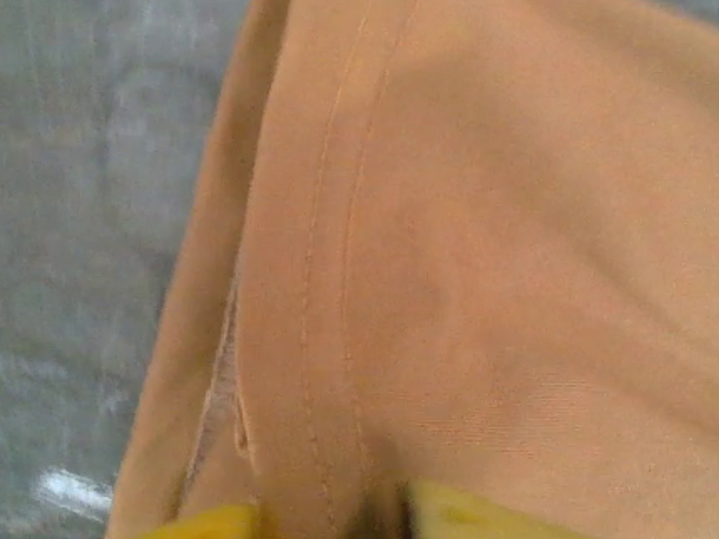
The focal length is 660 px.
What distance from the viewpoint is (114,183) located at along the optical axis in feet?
0.365

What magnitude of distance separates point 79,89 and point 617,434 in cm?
11.0

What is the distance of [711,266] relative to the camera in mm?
115

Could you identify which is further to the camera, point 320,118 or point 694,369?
point 694,369

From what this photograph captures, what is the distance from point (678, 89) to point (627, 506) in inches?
2.83

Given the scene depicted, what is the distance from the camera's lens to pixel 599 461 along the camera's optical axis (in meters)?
0.117

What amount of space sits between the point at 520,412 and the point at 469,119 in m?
0.050

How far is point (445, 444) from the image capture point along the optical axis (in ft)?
0.361

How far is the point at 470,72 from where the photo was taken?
10.2 centimetres

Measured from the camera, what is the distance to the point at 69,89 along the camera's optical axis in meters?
0.107

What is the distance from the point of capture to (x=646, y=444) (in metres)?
0.117

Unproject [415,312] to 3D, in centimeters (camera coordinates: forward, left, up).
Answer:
(10.6, -0.9, -0.7)

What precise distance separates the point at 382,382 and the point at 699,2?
0.083 metres

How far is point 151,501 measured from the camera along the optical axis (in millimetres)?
117

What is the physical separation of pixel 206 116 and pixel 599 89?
0.212 ft

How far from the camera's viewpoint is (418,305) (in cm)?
10.7

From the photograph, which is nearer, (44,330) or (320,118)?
(320,118)

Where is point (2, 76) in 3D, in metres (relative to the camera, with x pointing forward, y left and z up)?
(0.106, 0.060, 0.032)

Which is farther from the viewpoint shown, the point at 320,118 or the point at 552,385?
the point at 552,385

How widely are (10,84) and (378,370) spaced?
77 mm

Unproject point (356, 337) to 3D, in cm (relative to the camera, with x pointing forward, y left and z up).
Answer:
(10.2, 0.0, -1.1)
